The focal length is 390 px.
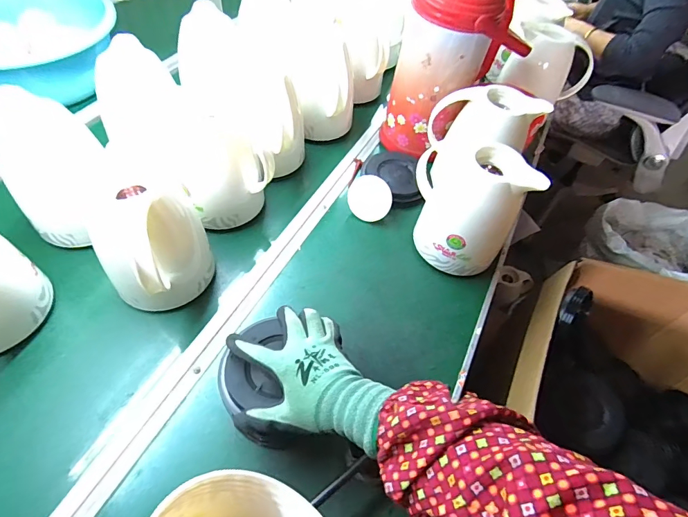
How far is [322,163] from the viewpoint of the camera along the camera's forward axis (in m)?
0.89

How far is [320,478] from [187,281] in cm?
33.6

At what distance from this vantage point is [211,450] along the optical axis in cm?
50.9

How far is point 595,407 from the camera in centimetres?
78.5

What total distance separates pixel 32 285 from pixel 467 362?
655 millimetres

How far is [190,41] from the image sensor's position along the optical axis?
77.3 centimetres

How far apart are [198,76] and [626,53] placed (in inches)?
57.08

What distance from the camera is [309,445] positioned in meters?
0.51

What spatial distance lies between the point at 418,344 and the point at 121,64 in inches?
26.85

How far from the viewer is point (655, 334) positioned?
1.02 meters

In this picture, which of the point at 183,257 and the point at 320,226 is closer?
the point at 183,257

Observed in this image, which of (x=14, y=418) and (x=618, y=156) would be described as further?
(x=618, y=156)

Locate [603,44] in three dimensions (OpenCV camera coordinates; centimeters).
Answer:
(89.3, -73.6, 135.2)

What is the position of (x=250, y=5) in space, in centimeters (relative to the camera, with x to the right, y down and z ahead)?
(-20.7, -56.3, 87.4)

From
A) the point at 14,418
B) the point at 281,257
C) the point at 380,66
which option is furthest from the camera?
the point at 380,66

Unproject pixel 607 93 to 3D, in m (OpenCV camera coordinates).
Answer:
(1.078, -0.676, 1.607)

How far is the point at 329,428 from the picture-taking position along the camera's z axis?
0.40m

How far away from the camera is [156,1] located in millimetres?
1044

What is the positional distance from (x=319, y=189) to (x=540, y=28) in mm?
669

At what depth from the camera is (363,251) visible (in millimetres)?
732

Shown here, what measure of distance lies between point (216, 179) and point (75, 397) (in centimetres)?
37.5

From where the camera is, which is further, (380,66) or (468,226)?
(380,66)

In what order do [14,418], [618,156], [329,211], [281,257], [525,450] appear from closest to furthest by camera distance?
1. [525,450]
2. [14,418]
3. [281,257]
4. [329,211]
5. [618,156]
